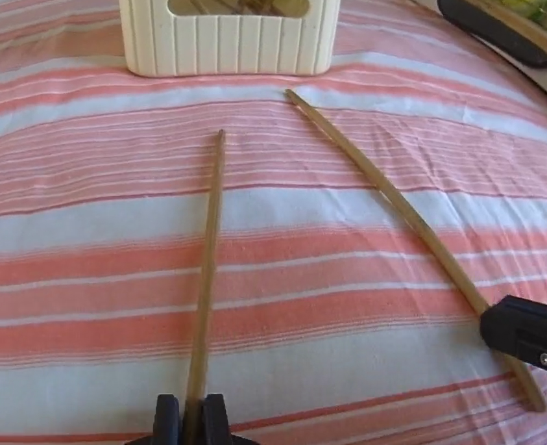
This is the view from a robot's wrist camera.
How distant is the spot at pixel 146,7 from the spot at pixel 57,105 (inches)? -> 3.6in.
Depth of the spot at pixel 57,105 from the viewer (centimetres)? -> 23.7cm.
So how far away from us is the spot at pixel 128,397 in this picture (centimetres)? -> 11.4cm.
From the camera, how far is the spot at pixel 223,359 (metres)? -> 0.130m.
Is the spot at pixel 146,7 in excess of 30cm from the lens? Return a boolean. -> False
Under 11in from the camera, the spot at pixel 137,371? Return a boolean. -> True
